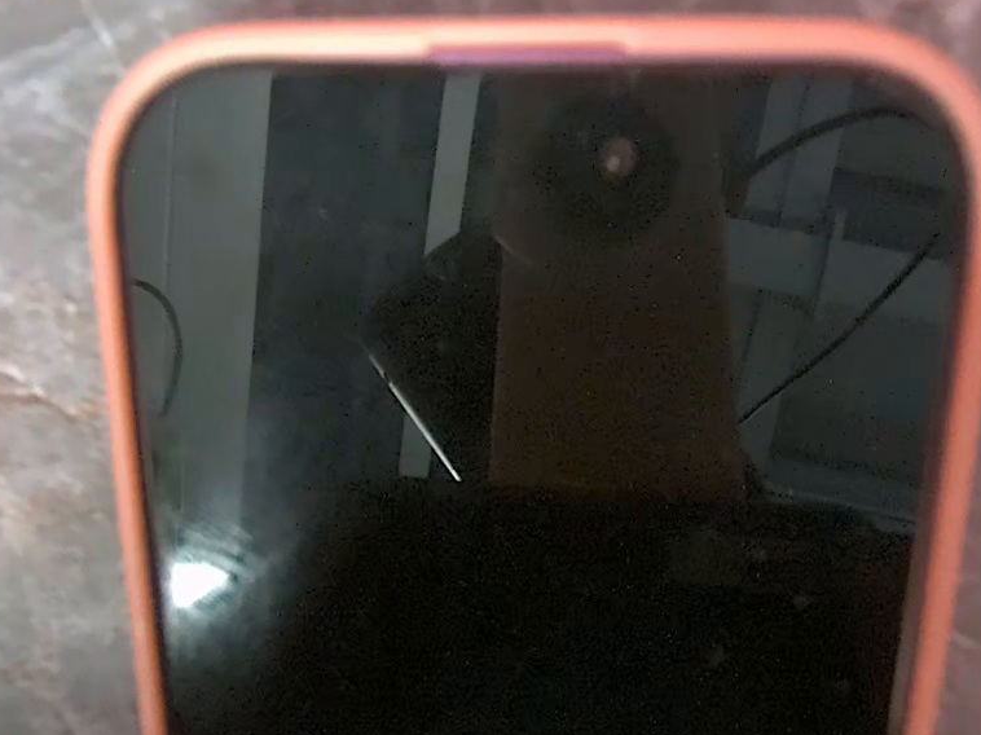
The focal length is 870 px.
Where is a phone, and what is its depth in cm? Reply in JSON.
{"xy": [554, 296], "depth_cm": 7.5}
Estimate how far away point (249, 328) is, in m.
0.08
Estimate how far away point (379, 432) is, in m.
0.08
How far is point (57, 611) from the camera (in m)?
0.10
